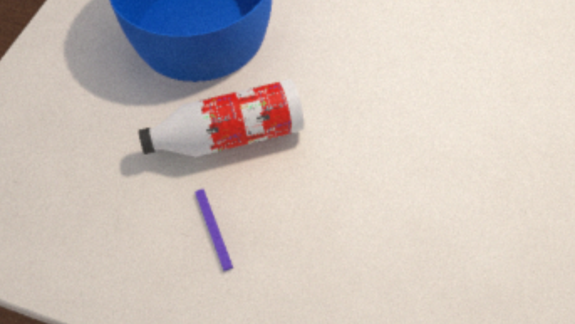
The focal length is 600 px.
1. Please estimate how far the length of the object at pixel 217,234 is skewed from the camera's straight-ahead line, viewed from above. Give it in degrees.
about 21 deg
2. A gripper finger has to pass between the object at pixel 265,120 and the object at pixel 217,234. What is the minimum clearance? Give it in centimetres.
about 4 centimeters
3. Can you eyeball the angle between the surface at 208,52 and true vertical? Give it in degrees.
about 5 deg
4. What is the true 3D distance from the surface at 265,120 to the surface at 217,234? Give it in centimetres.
about 14 centimeters
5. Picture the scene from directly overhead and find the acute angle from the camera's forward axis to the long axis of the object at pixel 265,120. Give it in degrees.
about 75 deg
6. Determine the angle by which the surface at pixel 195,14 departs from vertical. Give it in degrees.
about 90 deg
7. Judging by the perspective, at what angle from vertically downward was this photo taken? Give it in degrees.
about 31 deg
